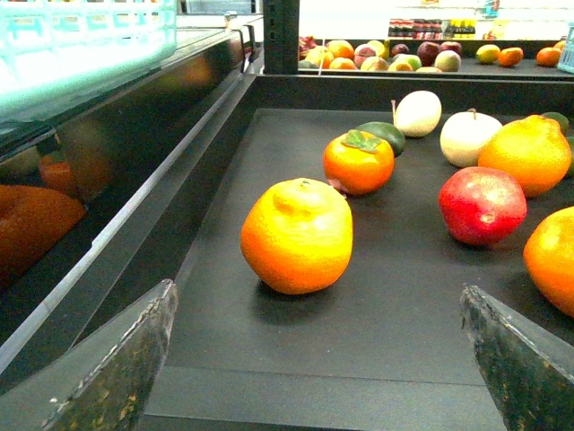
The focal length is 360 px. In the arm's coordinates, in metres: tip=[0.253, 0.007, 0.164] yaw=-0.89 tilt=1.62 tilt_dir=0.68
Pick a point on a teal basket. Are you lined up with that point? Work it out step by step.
Teal basket: pixel (63, 48)
Going straight down, the gripper lands: below the image
Gap right in the image ≈ -0.162 m
Gap up in the image ≈ 0.192 m
Image right, in the arm's axes = (cos(yaw), sin(yaw)) = (cos(-0.89), sin(-0.89)) = (0.629, -0.777)
Image up, in the arm's axes = (-sin(yaw), cos(yaw)) = (0.777, 0.629)
Move = gap right × image right + gap up × image up = -0.162 × (0.629, -0.777) + 0.192 × (0.777, 0.629) = (0.047, 0.247) m
New position = tip + move = (0.253, 0.007) + (0.047, 0.247) = (0.300, 0.254) m
Length of the move = √(0.047² + 0.247²) = 0.251 m
Lined up (within 0.02 m)? 0.251 ≥ 0.02, so no
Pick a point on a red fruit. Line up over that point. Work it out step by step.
Red fruit: pixel (481, 199)
Going straight down, the gripper lands: below the image
Gap right in the image ≈ 0.177 m
Gap up in the image ≈ 0.223 m
Image right, in the arm's axes = (cos(yaw), sin(yaw)) = (cos(-0.89), sin(-0.89)) = (0.629, -0.777)
Image up, in the arm's axes = (-sin(yaw), cos(yaw)) = (0.777, 0.629)
Move = gap right × image right + gap up × image up = 0.177 × (0.629, -0.777) + 0.223 × (0.777, 0.629) = (0.285, 0.003) m
New position = tip + move = (0.253, 0.007) + (0.285, 0.003) = (0.538, 0.010) m
Length of the move = √(0.285² + 0.003²) = 0.285 m
Lined up before the move (within 0.02 m)? 0.285 ≥ 0.02, so no
